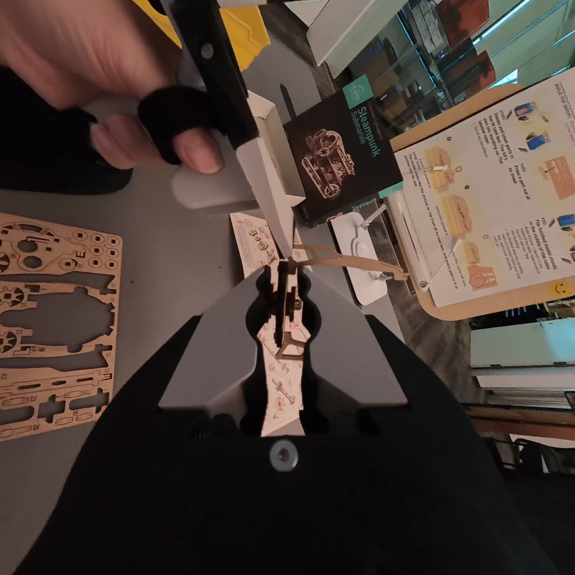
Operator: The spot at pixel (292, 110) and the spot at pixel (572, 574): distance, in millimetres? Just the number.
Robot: 1371
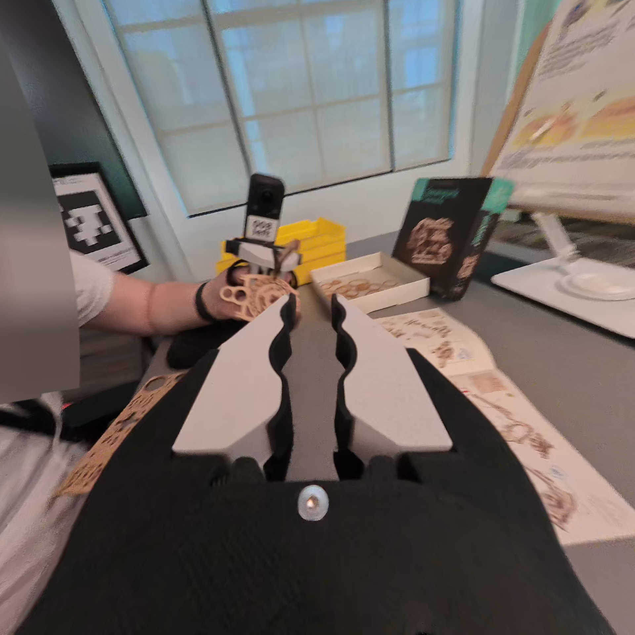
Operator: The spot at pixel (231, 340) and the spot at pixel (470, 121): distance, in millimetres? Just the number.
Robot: 3906
